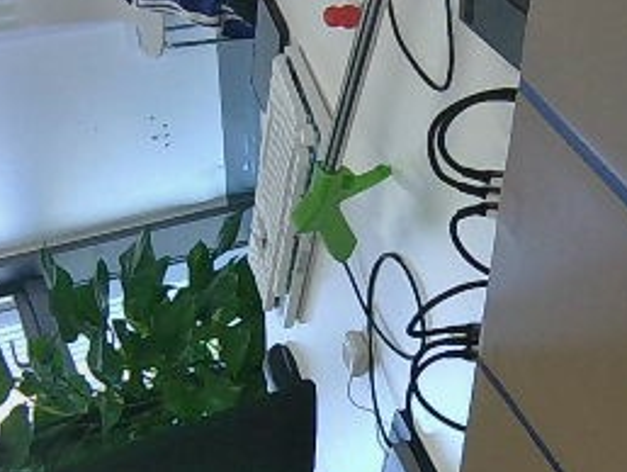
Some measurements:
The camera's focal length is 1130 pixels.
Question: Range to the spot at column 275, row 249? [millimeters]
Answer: 1430mm

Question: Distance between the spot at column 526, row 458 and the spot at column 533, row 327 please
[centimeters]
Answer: 11.6cm

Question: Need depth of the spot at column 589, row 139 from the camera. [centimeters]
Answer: 62.8cm

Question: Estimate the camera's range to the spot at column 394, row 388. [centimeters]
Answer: 123.0cm

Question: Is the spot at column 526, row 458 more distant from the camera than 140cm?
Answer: no

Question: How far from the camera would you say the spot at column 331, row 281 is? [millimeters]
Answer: 1369mm

